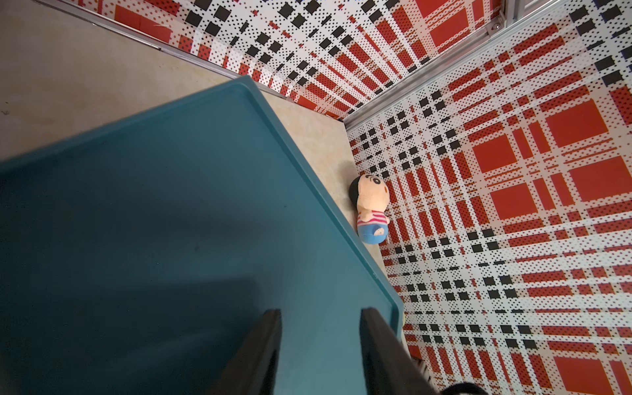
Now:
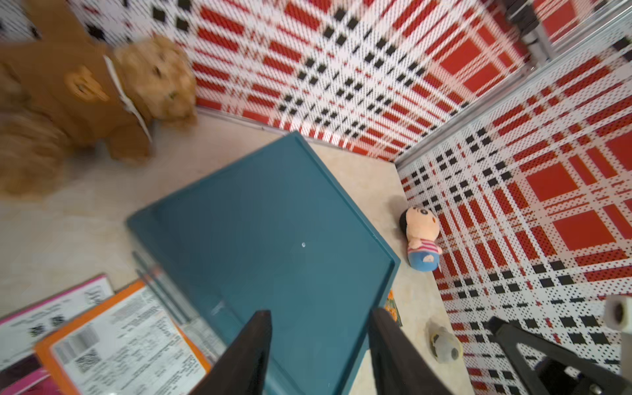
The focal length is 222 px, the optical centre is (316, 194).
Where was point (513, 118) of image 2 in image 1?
[468, 83]
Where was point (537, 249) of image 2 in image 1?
[473, 218]
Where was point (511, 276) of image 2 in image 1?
[447, 242]
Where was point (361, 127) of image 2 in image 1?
[311, 72]
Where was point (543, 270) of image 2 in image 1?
[476, 237]
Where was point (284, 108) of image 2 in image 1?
[197, 19]
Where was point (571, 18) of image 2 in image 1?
out of view
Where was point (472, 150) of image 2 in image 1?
[425, 115]
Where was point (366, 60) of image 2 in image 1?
out of view
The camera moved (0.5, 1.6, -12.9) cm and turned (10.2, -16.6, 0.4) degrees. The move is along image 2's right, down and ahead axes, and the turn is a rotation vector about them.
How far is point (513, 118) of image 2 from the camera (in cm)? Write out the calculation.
Match in image 1: (468, 83)
Lens distortion: small, but non-square pixels can throw off triangulation
Depth ≈ 59.8 cm
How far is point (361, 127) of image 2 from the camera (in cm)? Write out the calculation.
Match in image 1: (311, 72)
Lens distortion: small, but non-square pixels can throw off triangulation
Depth ≈ 67.2 cm
